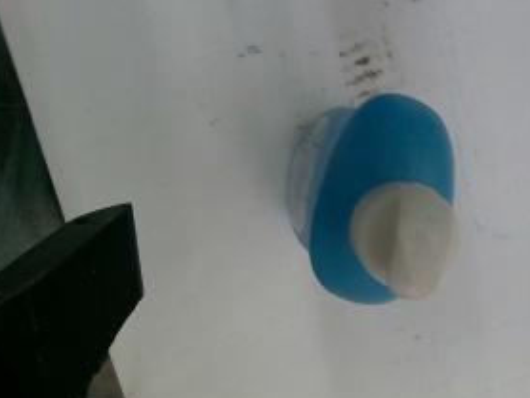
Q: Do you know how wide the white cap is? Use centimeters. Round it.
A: 3 cm
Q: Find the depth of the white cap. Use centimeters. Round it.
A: 12 cm
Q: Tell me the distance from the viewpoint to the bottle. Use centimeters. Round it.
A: 14 cm
